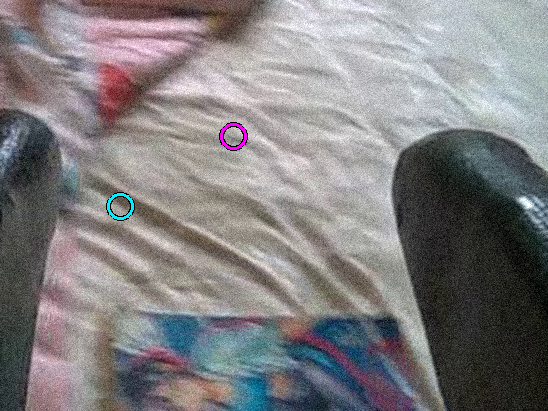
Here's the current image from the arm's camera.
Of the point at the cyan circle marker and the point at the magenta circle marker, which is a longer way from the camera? the point at the magenta circle marker
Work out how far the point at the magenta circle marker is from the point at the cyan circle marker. 15.4 cm
